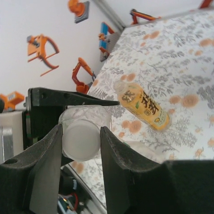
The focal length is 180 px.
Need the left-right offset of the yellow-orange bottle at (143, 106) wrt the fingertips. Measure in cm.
About 14.0 cm to the right, I think.
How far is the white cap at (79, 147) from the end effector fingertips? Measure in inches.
Around 0.6 in, I'd say.
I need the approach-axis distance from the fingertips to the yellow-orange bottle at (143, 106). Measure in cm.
Roughly 18.3 cm ahead of the tips.
